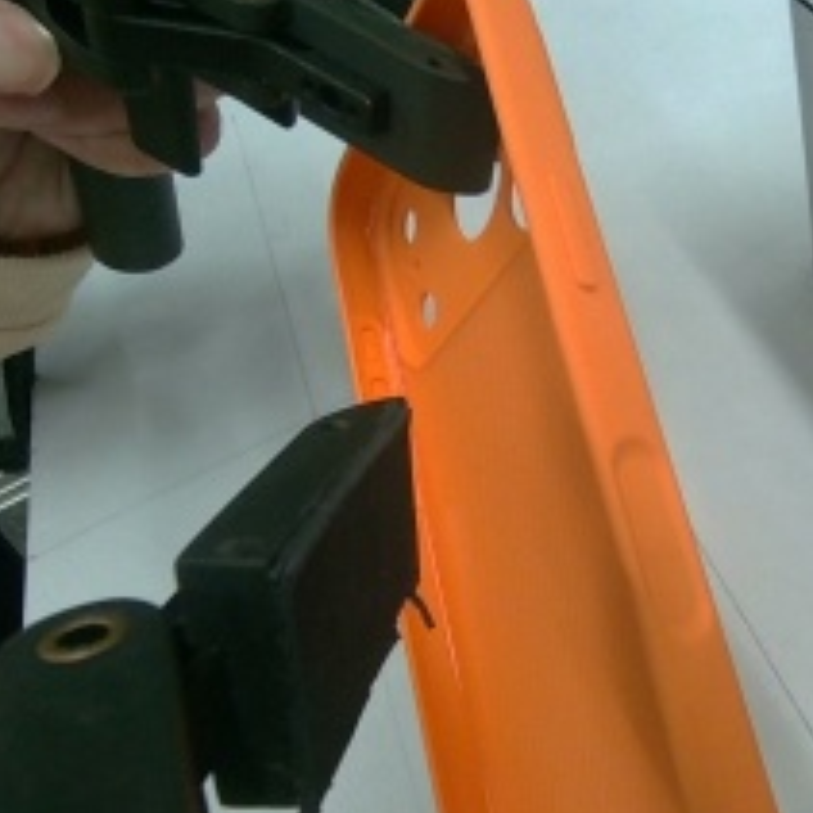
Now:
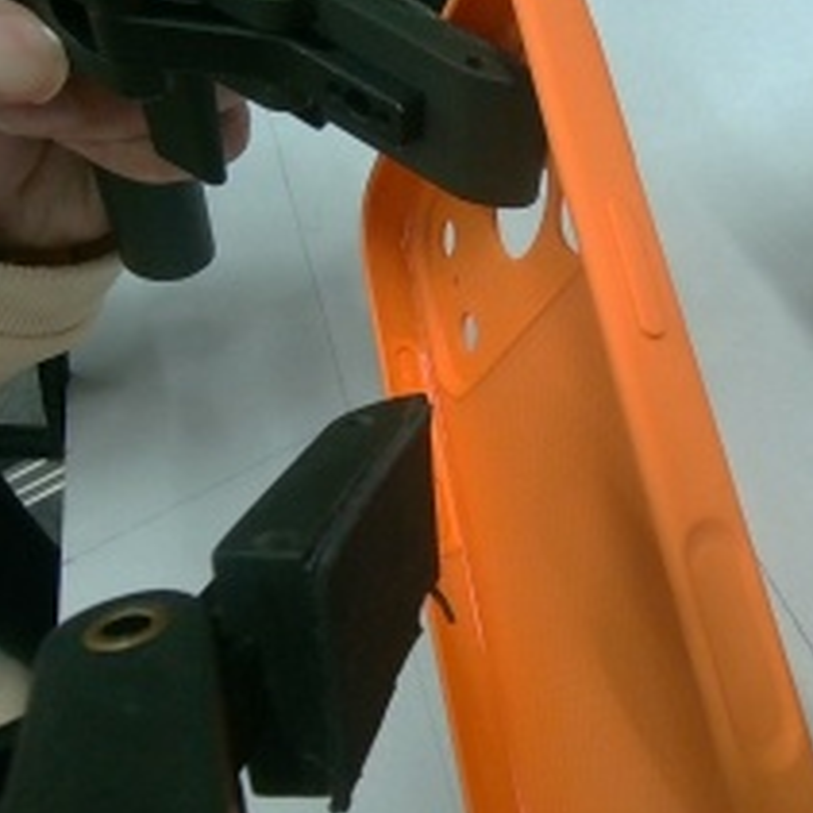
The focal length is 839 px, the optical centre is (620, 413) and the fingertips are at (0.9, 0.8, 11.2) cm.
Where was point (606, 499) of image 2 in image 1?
[559, 473]
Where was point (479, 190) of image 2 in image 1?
[438, 178]
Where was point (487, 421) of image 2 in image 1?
[444, 391]
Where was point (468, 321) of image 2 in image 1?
[427, 300]
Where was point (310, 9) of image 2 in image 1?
[286, 14]
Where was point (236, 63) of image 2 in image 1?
[219, 61]
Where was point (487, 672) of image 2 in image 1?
[456, 676]
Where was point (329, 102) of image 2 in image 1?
[303, 97]
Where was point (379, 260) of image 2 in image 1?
[345, 244]
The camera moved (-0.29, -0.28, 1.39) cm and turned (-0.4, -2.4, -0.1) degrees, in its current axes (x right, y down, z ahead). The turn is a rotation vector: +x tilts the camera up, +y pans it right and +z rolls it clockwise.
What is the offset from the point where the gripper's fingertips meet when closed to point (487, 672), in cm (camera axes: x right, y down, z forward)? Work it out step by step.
In image 1: (456, 676)
Lens distortion: small
Corrected for the turn = (456, 676) rotated by (0.4, 2.4, 0.1) degrees = (492, 667)
Parallax in x = 492 − 487 = 5 px, too small to triangulate
Estimated depth ≈ 15.6 cm
Right of the camera = (x − centre x) × depth ÷ focal length = (487 − 620) × 15.6 ÷ 839 = -2.5 cm
Down from the camera = (y − centre y) × depth ÷ focal length = (672 − 413) × 15.6 ÷ 839 = 4.8 cm
From the fingertips = (right, down, depth) − fingertips = (-2.5, 4.8, 15.6) − (0.9, 0.8, 11.2) = (-3.4, 4.0, 4.4) cm
Is that point where the fingertips would close? no
